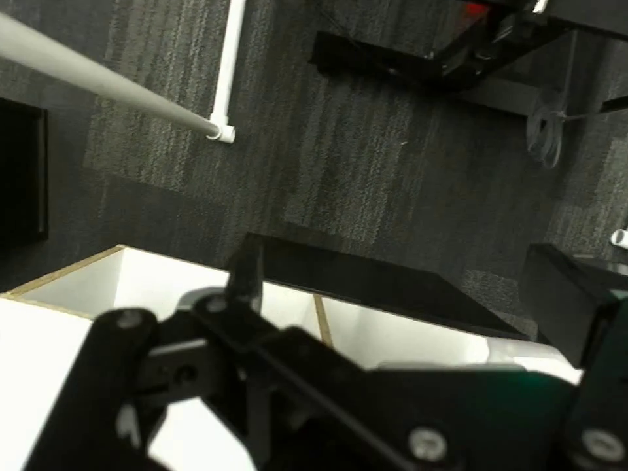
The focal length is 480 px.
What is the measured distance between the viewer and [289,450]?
0.077 metres

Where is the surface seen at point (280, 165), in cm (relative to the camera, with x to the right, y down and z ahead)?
(-8.5, -17.6, 119.9)

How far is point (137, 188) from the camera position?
1.189m

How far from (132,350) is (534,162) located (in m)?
1.296

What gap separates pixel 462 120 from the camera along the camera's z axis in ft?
3.954

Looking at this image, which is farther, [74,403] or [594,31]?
[594,31]

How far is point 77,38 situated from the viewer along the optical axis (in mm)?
1134

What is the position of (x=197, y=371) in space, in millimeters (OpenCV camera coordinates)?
(-28, 32, 113)

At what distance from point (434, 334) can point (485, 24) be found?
446 millimetres

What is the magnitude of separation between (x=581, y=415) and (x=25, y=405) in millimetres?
474

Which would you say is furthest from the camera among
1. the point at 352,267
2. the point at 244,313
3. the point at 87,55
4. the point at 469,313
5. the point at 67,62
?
the point at 87,55

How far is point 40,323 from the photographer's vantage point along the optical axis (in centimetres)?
41.1

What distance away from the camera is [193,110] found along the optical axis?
3.835ft

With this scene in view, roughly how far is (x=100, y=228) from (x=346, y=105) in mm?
689

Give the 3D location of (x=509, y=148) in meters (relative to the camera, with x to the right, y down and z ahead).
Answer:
(0.490, -0.218, 1.222)

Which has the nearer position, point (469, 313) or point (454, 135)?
point (469, 313)

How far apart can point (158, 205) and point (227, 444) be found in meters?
0.870

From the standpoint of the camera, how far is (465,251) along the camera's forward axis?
1.252 metres

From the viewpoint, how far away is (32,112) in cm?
108.6

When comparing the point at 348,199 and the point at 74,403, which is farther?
the point at 348,199

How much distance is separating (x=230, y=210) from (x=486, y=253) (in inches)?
26.28

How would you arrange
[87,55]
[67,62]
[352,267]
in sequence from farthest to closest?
[87,55] > [352,267] > [67,62]

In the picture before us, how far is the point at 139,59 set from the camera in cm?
114.6
